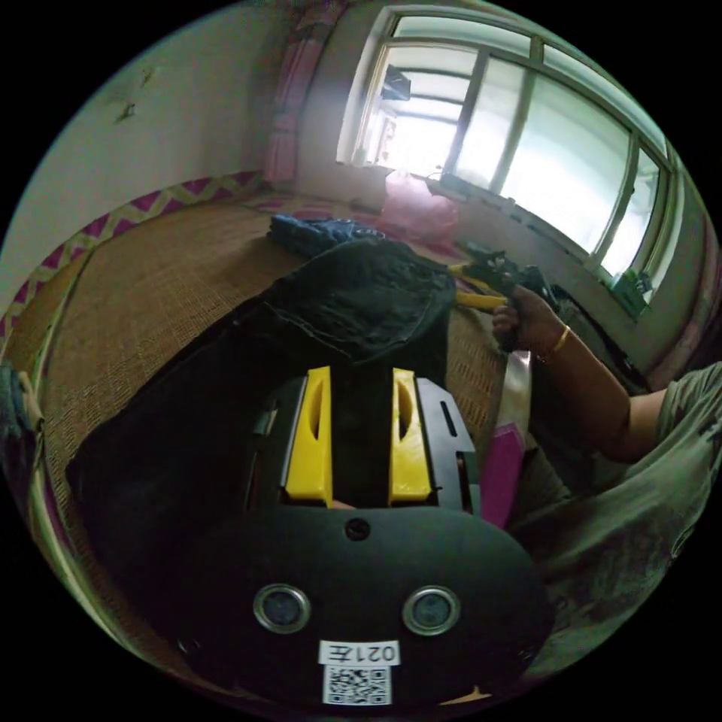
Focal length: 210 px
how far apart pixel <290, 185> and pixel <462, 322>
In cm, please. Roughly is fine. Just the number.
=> 203
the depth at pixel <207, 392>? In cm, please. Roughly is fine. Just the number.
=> 23
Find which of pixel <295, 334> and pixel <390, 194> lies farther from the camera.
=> pixel <390, 194>
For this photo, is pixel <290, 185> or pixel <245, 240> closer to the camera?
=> pixel <245, 240>
